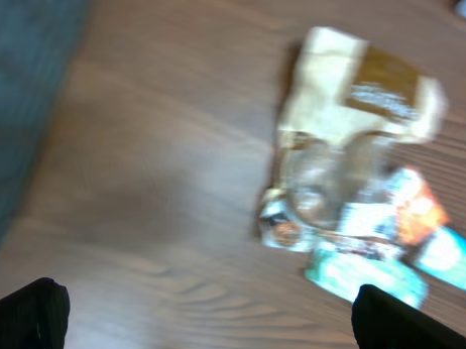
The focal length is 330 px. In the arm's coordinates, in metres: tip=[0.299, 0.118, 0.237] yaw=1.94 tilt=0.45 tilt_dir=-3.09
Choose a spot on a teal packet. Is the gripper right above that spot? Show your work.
Teal packet: pixel (453, 260)
Going straight down, the gripper lands at: (170, 206)
Error right in the image ≈ 0.301 m
Error up in the image ≈ -0.057 m
Image right, in the arm's axes = (cos(yaw), sin(yaw)) = (cos(1.94), sin(1.94)) = (-0.361, 0.933)
Image up, in the arm's axes = (-sin(yaw), cos(yaw)) = (-0.933, -0.361)
Move = error right × image right + error up × image up = 0.301 × (-0.361, 0.933) + (-0.057) × (-0.933, -0.361) = (-0.055, 0.301) m
Target = tip + move = (0.299, 0.118) + (-0.055, 0.301) = (0.244, 0.419) m
Distance to move = √((-0.055)² + 0.301²) = 0.306 m
Lined up (within 0.02 m)? 0.306 ≥ 0.02, so no
